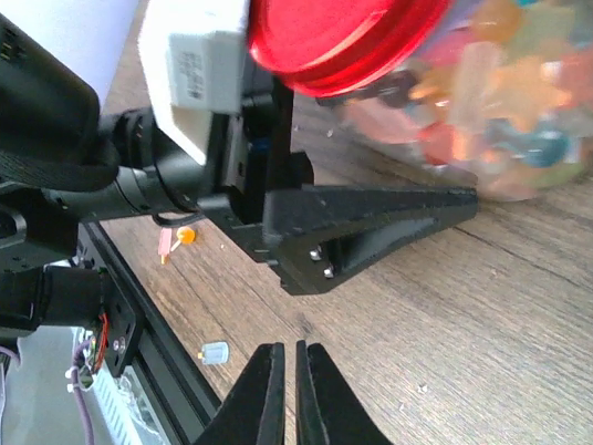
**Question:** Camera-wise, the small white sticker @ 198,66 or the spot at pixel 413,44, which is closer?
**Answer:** The spot at pixel 413,44

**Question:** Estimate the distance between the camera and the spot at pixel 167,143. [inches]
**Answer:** About 7.4 inches

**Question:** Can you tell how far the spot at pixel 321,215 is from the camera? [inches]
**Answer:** About 5.9 inches

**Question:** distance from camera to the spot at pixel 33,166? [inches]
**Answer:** About 6.1 inches

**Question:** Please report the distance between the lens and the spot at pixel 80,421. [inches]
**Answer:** About 18.8 inches

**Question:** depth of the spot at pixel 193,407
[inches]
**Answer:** About 12.9 inches

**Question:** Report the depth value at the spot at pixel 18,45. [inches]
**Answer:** About 5.8 inches

